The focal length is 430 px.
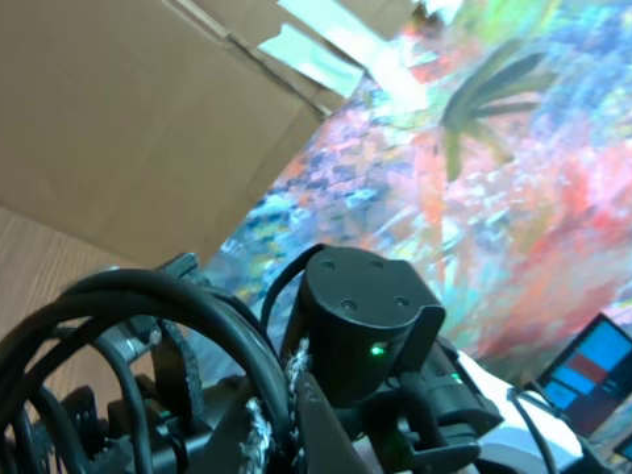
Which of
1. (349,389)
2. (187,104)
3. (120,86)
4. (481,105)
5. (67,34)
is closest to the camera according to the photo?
(349,389)

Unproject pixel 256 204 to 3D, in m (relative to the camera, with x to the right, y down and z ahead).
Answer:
(-0.116, -0.062, 0.819)

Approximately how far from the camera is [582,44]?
0.849 metres

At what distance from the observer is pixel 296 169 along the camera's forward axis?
815 mm

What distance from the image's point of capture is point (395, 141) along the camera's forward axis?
2.779 feet

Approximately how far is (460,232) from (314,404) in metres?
1.025

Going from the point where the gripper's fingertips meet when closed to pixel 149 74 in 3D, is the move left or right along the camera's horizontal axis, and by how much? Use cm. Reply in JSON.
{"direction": "left", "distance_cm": 24.6}

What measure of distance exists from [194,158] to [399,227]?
0.481 meters

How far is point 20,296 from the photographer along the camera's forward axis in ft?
1.860

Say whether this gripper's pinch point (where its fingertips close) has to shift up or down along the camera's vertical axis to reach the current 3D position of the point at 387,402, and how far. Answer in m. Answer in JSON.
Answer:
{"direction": "down", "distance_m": 0.057}

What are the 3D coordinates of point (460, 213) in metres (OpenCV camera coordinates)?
(0.330, -0.053, 1.007)

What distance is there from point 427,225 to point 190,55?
624 millimetres

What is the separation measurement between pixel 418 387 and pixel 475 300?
1.051m

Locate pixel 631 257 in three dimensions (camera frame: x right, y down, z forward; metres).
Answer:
(0.926, 0.060, 1.308)

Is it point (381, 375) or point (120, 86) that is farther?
point (120, 86)

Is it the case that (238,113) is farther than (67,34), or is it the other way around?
(238,113)

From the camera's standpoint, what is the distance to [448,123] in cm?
85.8

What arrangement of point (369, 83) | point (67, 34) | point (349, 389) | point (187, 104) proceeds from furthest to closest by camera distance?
point (369, 83)
point (187, 104)
point (67, 34)
point (349, 389)

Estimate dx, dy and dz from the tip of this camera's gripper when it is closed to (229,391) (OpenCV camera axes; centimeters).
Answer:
(-3.7, 4.4, 11.7)

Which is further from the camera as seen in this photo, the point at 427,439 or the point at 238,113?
the point at 238,113

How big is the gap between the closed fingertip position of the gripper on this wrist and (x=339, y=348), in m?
0.096

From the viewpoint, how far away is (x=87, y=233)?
0.742 metres

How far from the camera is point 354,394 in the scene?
207 mm

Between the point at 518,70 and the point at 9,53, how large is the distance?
2.813ft

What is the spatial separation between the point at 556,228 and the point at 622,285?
0.443 meters

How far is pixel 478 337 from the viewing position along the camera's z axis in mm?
1308

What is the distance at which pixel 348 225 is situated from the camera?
0.929 metres
